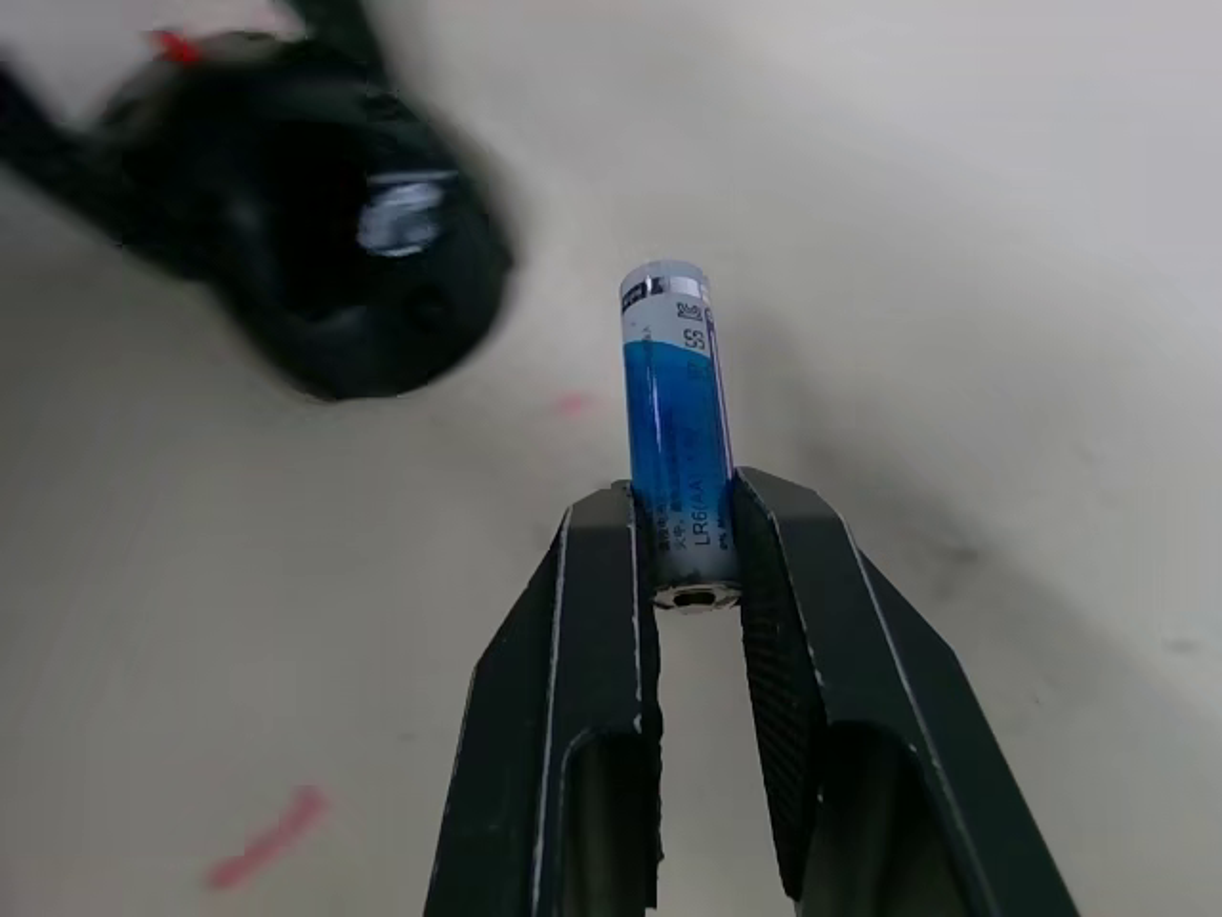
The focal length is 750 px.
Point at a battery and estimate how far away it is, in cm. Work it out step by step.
Location: (682, 405)
Edges: (628, 436), (727, 430)
Apparent size = √((727 - 628)² + (436 - 430)²) = 99 px
Actual size ≈ 1.3 cm
Distance from the camera = focal length · actual size / apparent size = 750 · 1.3 / 99 = 9.8 cm
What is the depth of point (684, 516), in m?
0.089
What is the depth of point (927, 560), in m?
0.134
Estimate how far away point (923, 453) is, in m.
0.144
